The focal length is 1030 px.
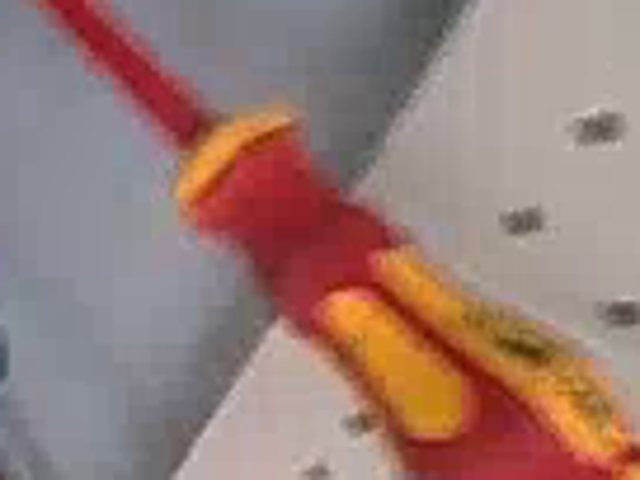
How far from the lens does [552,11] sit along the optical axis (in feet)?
0.739

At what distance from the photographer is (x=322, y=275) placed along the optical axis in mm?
157

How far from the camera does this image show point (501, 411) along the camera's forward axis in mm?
144

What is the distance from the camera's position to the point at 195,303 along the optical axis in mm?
384

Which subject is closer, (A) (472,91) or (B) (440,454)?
(B) (440,454)

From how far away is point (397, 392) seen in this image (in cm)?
15.1

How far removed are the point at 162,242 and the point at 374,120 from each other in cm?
11.7

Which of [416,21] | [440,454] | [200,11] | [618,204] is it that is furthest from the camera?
[200,11]

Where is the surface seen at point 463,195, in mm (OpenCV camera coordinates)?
(33, -11, 254)

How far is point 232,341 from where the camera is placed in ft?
1.235

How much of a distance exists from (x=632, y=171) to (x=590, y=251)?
0.021 metres

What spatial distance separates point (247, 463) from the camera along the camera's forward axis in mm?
343

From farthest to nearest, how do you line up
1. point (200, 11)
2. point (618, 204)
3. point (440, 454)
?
point (200, 11) → point (618, 204) → point (440, 454)

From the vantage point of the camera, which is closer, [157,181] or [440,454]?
[440,454]

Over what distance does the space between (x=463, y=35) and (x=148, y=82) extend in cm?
8.8

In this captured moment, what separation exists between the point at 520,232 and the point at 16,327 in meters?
0.308

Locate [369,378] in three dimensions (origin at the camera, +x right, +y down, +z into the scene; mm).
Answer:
(6, 20, 154)

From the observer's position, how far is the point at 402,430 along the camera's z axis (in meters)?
0.150

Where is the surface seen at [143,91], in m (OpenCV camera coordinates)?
(-0.032, -0.027, 0.181)

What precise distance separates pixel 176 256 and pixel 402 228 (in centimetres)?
13.5

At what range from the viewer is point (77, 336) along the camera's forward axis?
0.447 meters

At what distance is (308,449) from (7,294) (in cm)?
22.0

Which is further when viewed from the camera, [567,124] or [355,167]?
[355,167]
